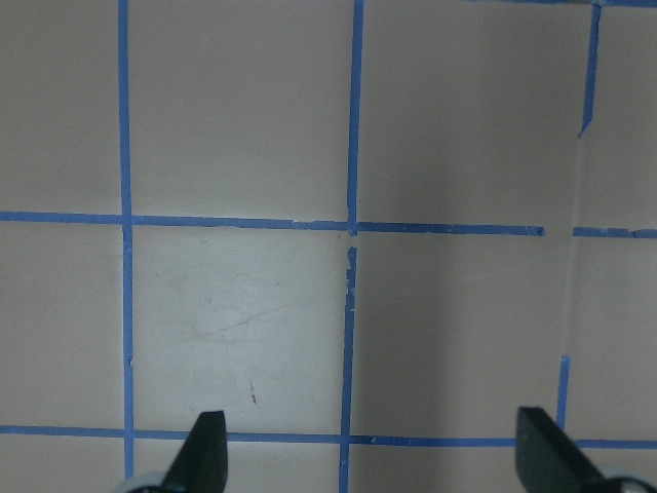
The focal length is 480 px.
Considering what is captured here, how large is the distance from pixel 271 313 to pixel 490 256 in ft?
0.803

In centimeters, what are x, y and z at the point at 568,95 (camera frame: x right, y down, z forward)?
(24.7, -16.0, 49.6)

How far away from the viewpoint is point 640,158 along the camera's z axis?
0.503 m

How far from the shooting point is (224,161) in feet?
1.648

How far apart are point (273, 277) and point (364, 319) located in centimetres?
11.0

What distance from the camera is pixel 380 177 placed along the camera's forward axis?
0.505 m

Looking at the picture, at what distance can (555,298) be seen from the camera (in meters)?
0.519

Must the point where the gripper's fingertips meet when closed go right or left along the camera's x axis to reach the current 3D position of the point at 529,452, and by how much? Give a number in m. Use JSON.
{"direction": "right", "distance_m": 0.044}

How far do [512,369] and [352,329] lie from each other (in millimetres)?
183

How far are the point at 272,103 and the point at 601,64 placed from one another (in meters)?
0.343

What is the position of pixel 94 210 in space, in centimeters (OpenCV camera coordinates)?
(-25.2, -4.1, 50.7)

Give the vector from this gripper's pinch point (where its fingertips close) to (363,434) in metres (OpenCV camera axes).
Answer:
(0.024, 0.152, 0.375)

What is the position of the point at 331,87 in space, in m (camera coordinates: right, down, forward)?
(0.000, -0.167, 0.494)

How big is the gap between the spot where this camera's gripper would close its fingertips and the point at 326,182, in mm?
368

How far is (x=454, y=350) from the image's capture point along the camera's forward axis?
1.722ft

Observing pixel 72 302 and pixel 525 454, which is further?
pixel 72 302

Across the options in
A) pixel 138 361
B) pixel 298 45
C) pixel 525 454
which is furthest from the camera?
pixel 138 361

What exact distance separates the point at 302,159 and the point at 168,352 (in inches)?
10.11

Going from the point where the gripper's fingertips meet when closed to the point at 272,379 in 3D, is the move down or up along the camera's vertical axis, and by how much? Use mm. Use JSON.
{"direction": "down", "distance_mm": 88}

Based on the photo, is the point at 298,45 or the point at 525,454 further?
the point at 298,45

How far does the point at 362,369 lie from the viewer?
0.527 metres

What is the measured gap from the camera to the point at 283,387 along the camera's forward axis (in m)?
0.529

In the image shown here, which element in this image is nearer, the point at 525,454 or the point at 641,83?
the point at 525,454

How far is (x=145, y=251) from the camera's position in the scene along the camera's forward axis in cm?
51.2

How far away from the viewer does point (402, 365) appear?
0.527 m

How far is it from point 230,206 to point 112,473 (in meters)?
0.333

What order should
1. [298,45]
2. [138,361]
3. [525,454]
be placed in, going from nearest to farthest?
[525,454] < [298,45] < [138,361]
